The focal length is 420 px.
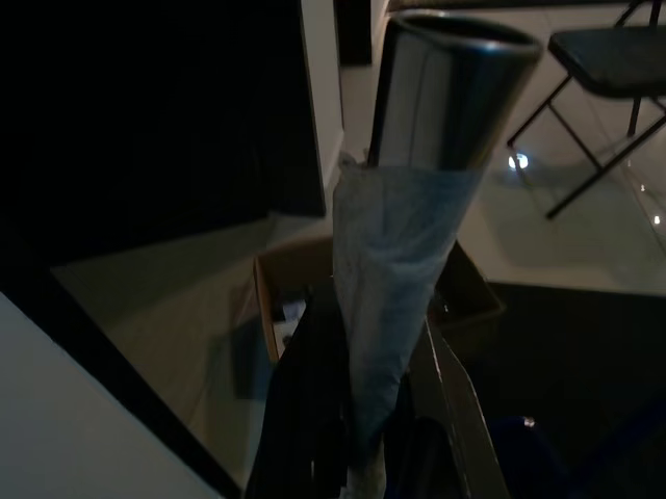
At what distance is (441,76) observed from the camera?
0.164ft

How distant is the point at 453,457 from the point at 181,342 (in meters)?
0.90

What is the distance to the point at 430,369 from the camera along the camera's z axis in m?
0.07

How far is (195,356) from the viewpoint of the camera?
86.2 centimetres

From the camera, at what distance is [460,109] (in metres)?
0.05

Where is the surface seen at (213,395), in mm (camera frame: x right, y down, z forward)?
(-235, 275, 811)

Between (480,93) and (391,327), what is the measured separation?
0.107 feet

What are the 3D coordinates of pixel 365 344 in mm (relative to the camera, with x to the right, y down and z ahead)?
(5, 14, 62)

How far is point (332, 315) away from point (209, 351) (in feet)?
2.80

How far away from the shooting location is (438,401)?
0.07 metres

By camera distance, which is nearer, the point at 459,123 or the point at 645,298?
the point at 459,123

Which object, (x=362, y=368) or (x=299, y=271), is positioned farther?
(x=299, y=271)

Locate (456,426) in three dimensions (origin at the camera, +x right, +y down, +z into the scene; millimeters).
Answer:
(18, 26, 64)

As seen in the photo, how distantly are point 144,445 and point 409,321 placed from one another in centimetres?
41.9

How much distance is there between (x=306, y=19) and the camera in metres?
0.79

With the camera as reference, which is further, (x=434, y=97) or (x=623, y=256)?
(x=623, y=256)

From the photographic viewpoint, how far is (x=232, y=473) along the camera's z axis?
0.72 metres

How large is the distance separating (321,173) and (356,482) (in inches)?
37.58

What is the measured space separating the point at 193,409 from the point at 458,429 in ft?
2.73

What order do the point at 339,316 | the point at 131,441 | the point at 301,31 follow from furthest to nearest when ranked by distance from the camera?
the point at 301,31, the point at 131,441, the point at 339,316

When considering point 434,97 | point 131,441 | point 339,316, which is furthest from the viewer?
point 131,441

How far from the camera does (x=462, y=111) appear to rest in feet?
0.17

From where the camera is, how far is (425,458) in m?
0.06
